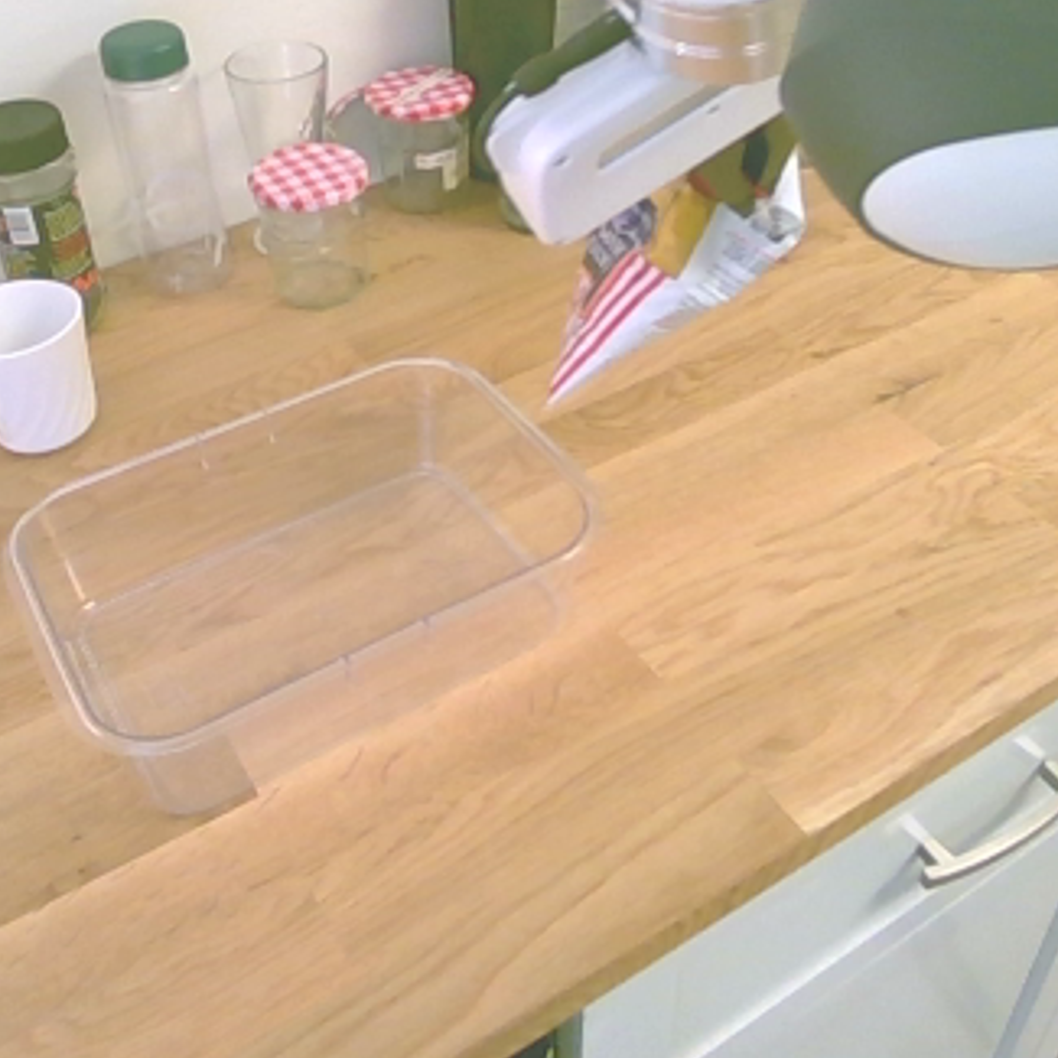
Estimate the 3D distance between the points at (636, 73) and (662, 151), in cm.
4.5
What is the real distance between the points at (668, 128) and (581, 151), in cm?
4.2
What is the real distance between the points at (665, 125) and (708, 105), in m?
0.017
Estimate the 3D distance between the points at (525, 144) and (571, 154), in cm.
1.6
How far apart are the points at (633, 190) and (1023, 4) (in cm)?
24.1
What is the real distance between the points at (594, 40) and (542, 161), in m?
0.045
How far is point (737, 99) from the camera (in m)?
0.474
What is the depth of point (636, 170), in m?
0.482
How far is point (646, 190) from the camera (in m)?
0.498
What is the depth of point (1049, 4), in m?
0.253
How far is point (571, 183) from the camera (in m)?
0.467
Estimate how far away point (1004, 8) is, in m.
0.257
